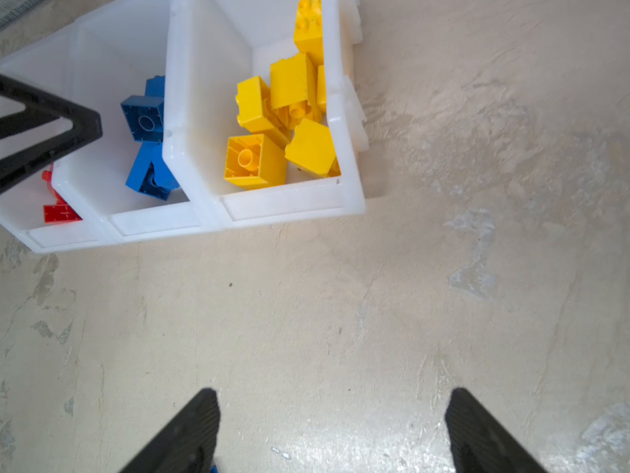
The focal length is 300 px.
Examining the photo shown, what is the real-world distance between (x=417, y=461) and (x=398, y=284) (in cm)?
11.0

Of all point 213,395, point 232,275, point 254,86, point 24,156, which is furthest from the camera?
point 232,275

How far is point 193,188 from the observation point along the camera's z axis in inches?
8.86

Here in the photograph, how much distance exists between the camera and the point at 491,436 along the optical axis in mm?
70

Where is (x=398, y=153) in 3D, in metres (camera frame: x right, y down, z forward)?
(0.065, -0.060, 0.230)

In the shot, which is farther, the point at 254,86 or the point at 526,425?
the point at 254,86

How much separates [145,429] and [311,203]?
259mm

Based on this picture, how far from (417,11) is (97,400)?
1.485 ft

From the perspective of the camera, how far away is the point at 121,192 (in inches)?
11.50

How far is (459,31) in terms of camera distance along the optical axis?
223 mm

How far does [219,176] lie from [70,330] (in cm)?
26.9

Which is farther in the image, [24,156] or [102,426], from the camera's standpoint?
[102,426]

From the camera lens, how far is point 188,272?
0.971 feet

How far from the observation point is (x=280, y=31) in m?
0.274

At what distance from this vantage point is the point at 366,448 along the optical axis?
8.33 inches

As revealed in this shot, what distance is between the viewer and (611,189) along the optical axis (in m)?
0.174

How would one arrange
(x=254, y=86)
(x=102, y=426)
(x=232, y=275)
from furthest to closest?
(x=102, y=426)
(x=232, y=275)
(x=254, y=86)

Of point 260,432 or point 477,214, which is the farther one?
point 260,432

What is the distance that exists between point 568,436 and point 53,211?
43.4 centimetres

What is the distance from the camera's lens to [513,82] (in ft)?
0.669

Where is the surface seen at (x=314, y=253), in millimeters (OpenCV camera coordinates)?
(0, 13, 247)

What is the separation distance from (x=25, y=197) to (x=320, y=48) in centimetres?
33.0

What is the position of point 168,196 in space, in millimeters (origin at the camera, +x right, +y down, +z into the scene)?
(-147, -37, 315)
